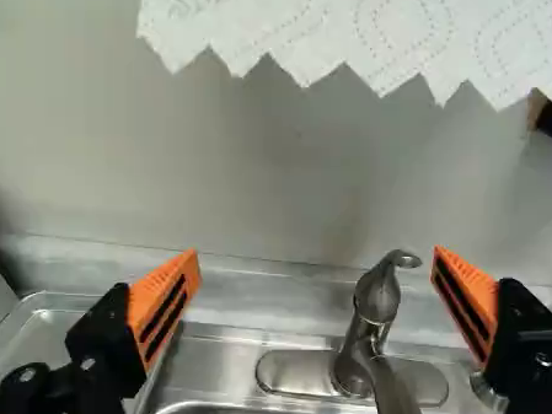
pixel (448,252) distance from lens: 0.154 m.
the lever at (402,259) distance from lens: 0.223 m.
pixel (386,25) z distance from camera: 0.088 m.
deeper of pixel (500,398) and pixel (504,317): Pixel (500,398).
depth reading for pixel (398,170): 0.328 m.
